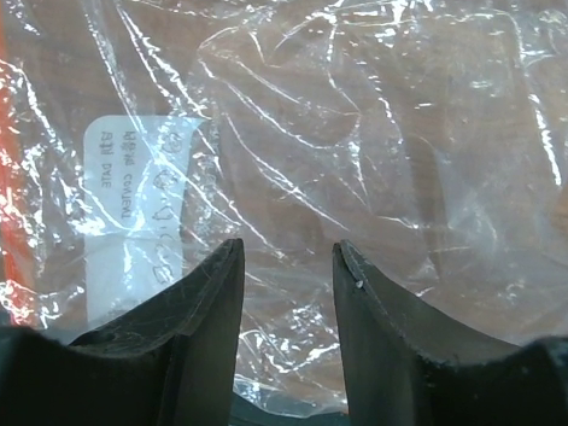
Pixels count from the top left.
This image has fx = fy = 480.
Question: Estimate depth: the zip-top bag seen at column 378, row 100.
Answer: About 214 millimeters.

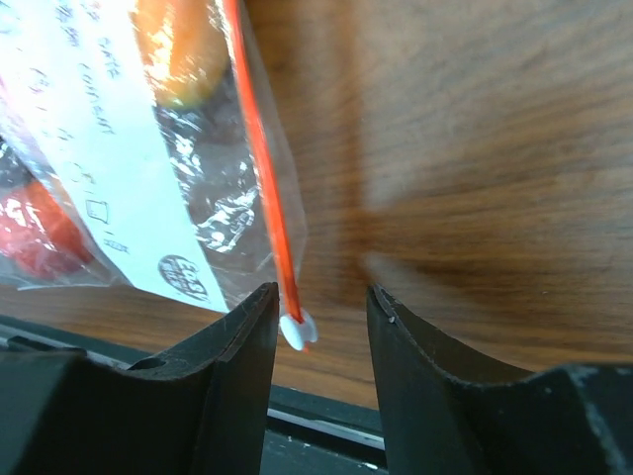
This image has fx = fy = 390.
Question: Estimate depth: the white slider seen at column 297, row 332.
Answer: About 156 millimeters.

